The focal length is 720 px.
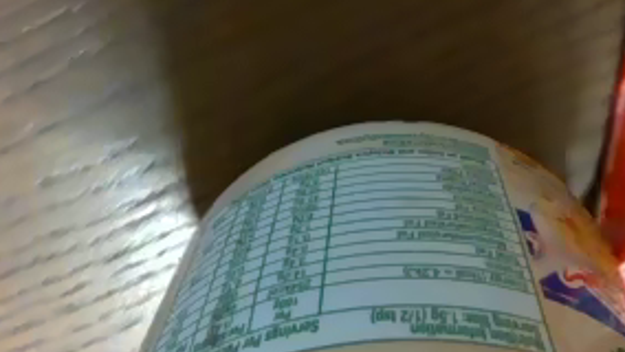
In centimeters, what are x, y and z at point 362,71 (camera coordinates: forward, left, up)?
(10.9, -0.8, 1.6)

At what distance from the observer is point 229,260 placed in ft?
0.273

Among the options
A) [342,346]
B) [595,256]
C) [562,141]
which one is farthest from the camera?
[562,141]

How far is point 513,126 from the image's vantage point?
11.2 centimetres

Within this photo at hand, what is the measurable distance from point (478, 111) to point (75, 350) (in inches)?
3.27

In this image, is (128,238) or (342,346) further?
(128,238)

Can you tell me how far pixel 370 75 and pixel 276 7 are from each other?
0.057 feet

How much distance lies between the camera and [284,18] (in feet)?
0.347

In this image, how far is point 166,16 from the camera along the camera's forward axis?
0.106 metres

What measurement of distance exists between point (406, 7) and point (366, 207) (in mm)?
37

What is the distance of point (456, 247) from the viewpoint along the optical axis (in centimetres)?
7.5

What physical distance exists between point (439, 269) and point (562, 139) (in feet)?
0.170

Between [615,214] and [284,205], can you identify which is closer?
[284,205]

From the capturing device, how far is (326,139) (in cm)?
9.9

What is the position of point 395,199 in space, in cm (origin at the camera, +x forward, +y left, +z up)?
(8.2, -1.0, -0.3)

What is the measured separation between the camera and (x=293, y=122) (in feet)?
0.370

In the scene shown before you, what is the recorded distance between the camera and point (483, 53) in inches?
4.21

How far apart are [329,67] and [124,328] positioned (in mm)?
61

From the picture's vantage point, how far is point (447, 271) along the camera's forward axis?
71 mm

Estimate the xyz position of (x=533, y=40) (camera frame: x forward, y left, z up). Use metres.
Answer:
(0.106, -0.034, 0.021)

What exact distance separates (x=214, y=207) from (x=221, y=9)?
2.9 centimetres

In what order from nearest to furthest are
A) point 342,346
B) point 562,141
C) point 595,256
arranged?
point 342,346 → point 595,256 → point 562,141

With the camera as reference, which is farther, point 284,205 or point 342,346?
point 284,205
